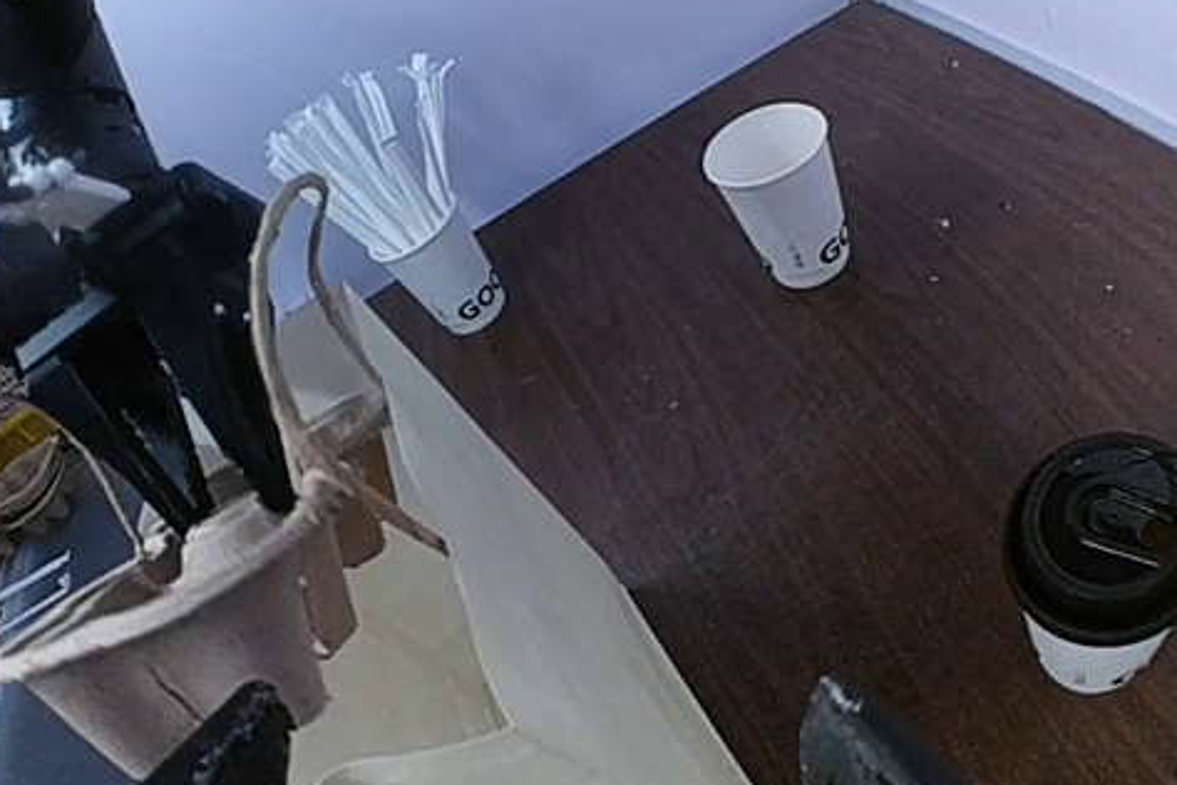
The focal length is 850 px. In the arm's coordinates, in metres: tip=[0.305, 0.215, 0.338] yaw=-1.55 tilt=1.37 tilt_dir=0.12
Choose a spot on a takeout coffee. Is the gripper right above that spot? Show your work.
Takeout coffee: at (1111, 560)
Going straight down, the gripper lands: below the picture
Offset right in the picture ≈ 0.124 m
Offset up in the picture ≈ 0.093 m
Picture right, in the arm's axes = (cos(yaw), sin(yaw)) = (cos(-1.55), sin(-1.55)) = (0.021, -1.000)
Picture up, in the arm's axes = (-sin(yaw), cos(yaw)) = (1.000, 0.021)
Move = offset right * picture right + offset up * picture up = 0.124 * (0.021, -1.000) + 0.093 * (1.000, 0.021) = (0.096, -0.122) m
Target = tip + move = (0.305, 0.215) + (0.096, -0.122) = (0.401, 0.093) m
Length of the move = sqrt(0.096^2 + (-0.122)^2) = 0.155 m
Lined up (within 0.02 m)? 0.155 >= 0.02, so no
